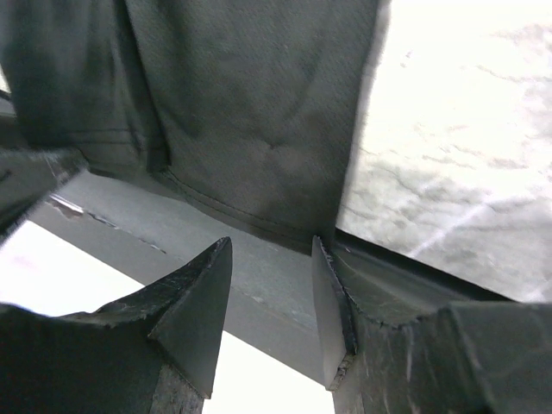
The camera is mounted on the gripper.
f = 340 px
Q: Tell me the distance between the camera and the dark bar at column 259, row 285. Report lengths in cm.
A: 18.9cm
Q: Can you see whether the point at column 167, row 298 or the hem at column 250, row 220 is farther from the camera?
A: The hem at column 250, row 220
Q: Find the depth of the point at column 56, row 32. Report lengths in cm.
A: 15.7cm
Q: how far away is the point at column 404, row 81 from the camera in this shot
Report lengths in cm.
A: 10.1cm
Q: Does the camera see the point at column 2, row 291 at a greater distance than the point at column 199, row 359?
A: Yes
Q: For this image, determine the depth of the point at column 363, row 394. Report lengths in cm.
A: 6.4cm
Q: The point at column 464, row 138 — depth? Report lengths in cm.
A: 10.2cm
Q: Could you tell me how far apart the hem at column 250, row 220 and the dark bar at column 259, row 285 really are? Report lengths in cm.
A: 5.0cm
